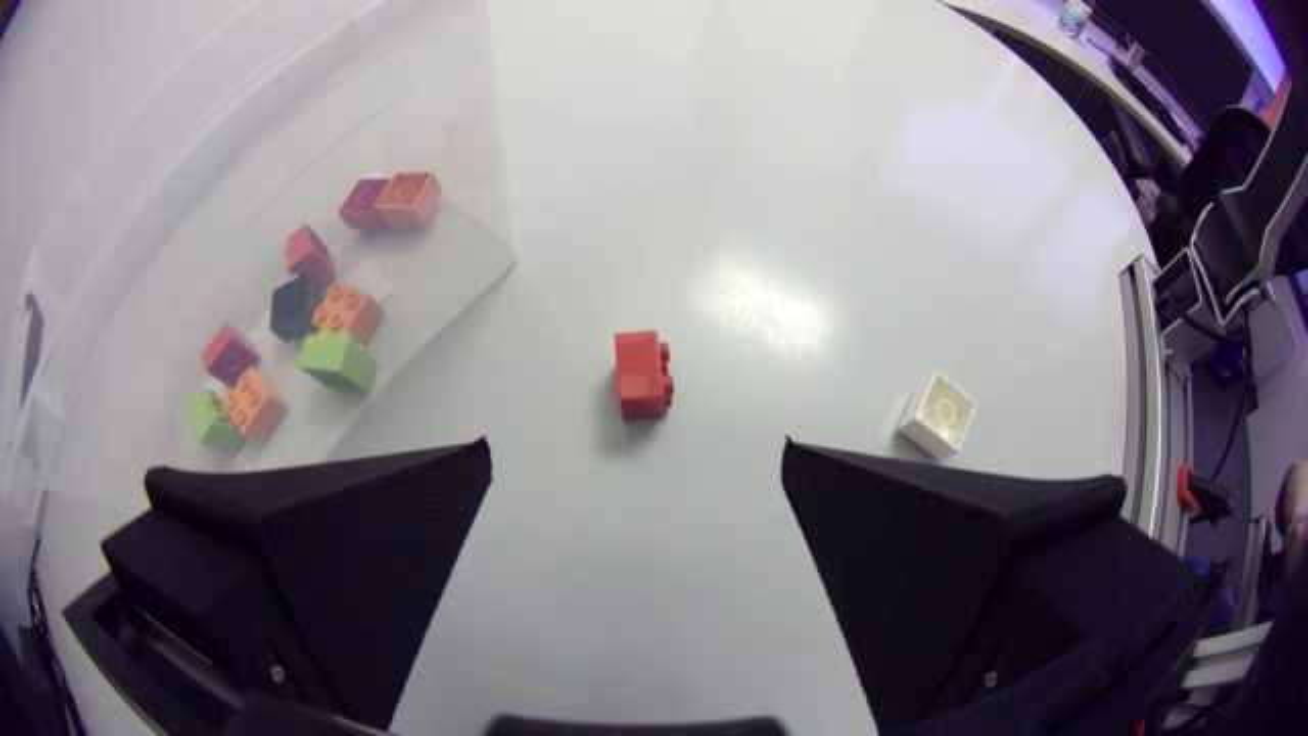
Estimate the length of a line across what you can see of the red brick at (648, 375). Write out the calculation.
Actual size ≈ 2.4 cm
Endpoints: (615, 377), (670, 374)
Size in pixels = √((670 − 615)² + (377 − 374)²) = 55 px
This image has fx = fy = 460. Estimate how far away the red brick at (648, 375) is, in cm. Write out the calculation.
Distance from the camera = focal length × actual size / size in pixels = 460 × 2.4 / 55 = 20.1 cm
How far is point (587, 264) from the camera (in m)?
0.261
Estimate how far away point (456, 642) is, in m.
0.170
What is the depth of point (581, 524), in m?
0.197
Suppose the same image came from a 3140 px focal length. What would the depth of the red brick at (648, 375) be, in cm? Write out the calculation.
Distance from the camera = focal length × actual size / size in pixels = 3140 × 2.4 / 55 = 137.0 cm
